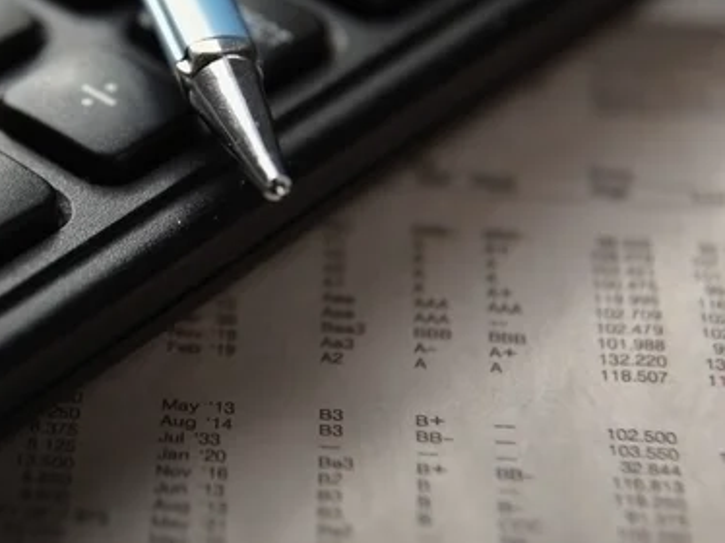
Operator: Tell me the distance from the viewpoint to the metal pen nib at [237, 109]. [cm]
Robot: 18.5 centimeters
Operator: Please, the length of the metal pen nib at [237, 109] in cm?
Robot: 1.3 centimeters
